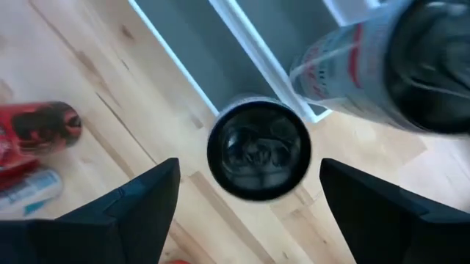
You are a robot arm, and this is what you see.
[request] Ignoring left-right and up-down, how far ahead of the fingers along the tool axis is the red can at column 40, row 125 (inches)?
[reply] 5.6 inches along the approach axis.
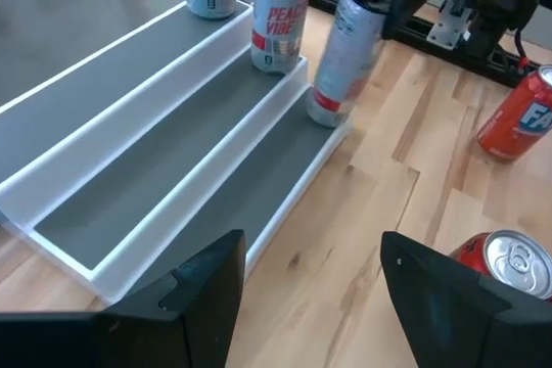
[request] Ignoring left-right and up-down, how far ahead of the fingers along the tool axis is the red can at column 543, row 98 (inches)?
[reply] 11.7 inches along the approach axis.
